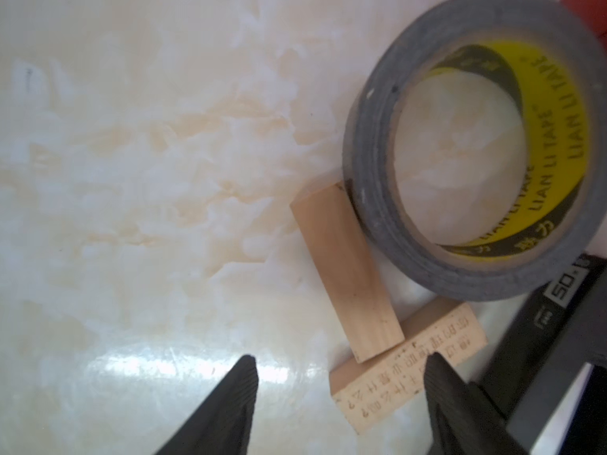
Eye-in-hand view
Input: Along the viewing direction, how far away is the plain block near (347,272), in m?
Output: 0.117 m
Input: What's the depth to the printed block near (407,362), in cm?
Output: 12.3 cm
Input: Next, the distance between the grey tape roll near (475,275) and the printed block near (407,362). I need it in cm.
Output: 5.0 cm
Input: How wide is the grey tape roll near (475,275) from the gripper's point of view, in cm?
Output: 10.3 cm
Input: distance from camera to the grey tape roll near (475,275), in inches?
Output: 4.1 in
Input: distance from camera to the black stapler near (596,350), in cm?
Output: 12.1 cm
